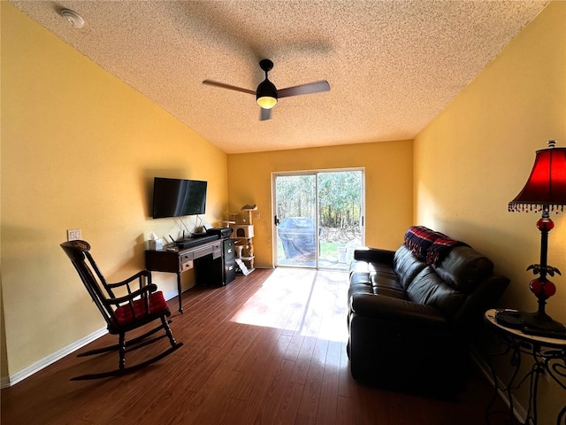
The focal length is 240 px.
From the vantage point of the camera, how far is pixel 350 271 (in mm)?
3062

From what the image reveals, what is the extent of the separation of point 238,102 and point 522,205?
9.67 feet

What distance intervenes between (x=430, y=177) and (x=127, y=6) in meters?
3.70

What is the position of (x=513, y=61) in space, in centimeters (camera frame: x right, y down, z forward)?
(157, -103, 164)

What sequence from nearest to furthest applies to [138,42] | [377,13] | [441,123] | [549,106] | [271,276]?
[549,106] → [377,13] → [138,42] → [441,123] → [271,276]

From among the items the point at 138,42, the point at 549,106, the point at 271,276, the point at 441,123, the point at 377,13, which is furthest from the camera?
the point at 271,276

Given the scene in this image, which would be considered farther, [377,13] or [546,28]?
[377,13]

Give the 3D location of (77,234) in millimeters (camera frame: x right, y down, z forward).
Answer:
(-1965, 207, 2299)

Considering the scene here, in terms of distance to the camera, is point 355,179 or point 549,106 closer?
point 549,106

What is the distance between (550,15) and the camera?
4.43ft

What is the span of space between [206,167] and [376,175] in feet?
9.87

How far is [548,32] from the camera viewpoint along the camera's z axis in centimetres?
136

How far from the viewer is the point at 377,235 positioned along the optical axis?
14.2 ft

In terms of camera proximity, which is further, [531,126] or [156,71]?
[156,71]

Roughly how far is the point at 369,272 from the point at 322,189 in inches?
82.8

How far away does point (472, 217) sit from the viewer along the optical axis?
7.23 ft

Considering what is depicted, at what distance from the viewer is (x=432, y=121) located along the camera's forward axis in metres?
3.21

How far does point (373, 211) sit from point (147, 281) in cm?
368

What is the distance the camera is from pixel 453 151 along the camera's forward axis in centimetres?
260

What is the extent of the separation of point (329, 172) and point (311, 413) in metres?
3.69

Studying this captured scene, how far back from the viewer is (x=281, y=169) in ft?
15.4

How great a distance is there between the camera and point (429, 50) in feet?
6.54

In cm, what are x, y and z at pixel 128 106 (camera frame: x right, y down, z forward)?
(-181, -124, 281)
